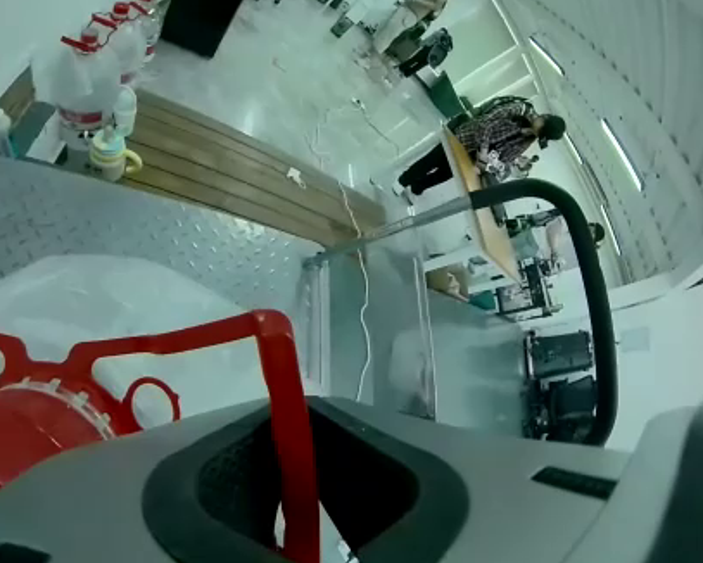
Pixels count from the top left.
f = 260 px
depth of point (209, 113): 44.6 inches
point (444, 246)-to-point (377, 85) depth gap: 16.8 inches
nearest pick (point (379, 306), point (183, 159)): point (379, 306)
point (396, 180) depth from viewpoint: 98.4 inches
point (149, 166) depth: 28.6 inches
